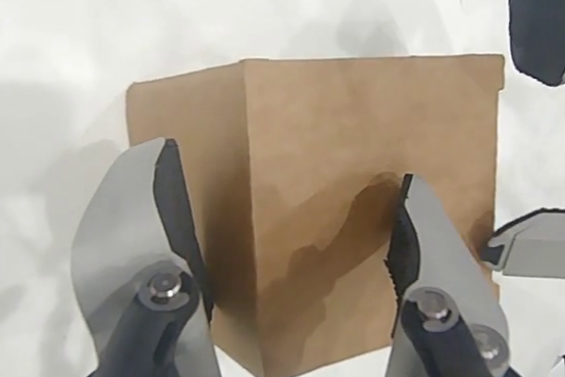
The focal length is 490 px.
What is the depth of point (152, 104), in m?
0.151
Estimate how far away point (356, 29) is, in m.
0.228
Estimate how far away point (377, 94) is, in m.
0.125
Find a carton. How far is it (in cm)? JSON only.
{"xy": [369, 173], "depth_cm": 12.7}
